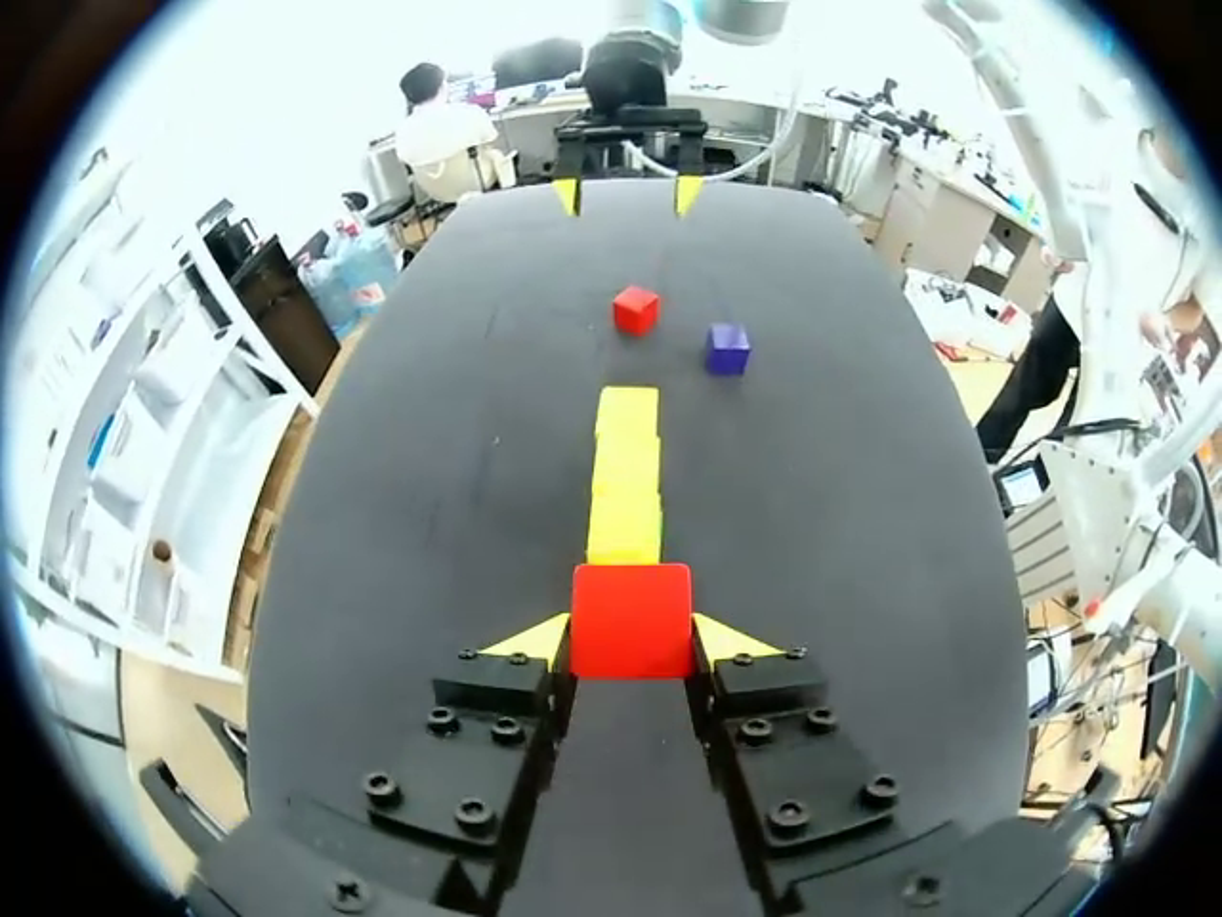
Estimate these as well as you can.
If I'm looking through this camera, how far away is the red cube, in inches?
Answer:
3.9
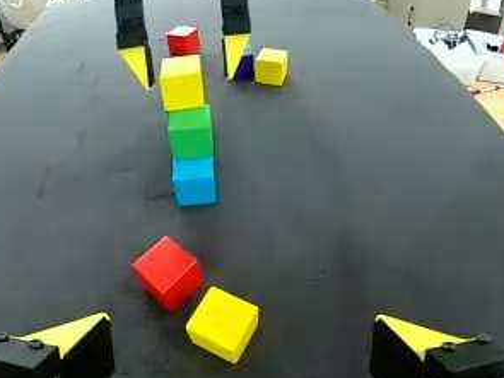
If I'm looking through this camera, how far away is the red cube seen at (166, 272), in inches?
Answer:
8.4
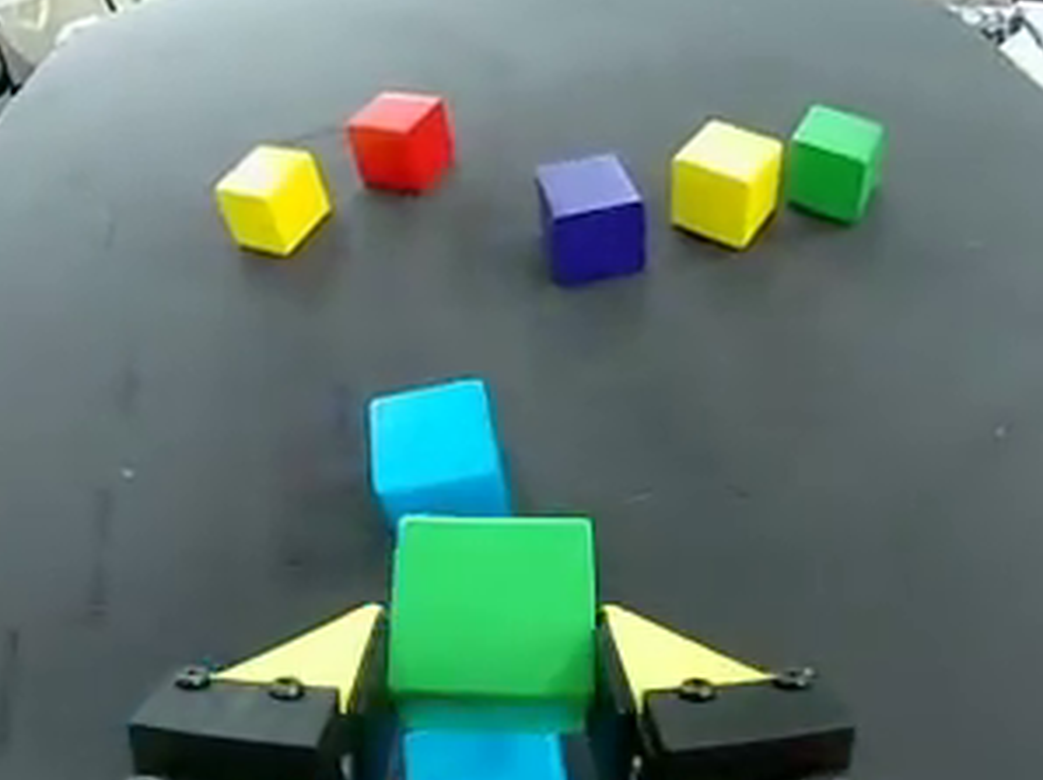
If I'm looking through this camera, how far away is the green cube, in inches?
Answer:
4.2
